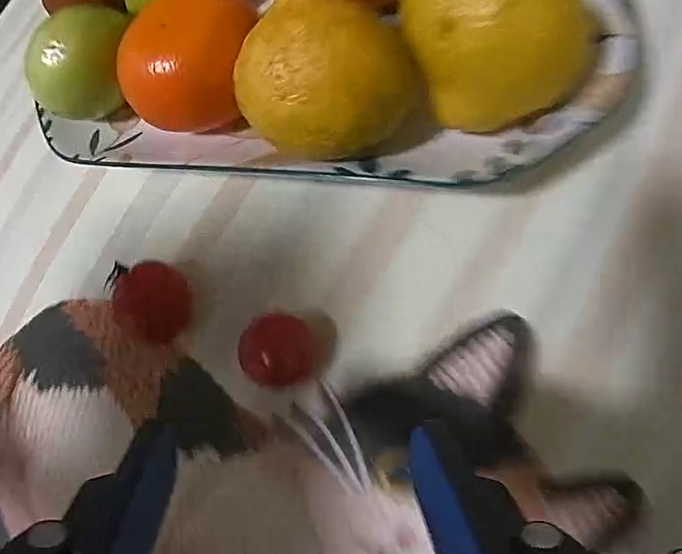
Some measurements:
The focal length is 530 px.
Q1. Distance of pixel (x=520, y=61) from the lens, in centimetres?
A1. 13.9 cm

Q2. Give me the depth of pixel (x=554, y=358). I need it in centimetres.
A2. 16.5 cm

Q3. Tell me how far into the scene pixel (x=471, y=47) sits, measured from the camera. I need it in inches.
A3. 5.5 in

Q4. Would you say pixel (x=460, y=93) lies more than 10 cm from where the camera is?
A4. yes

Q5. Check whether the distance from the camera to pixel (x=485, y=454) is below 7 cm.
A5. no

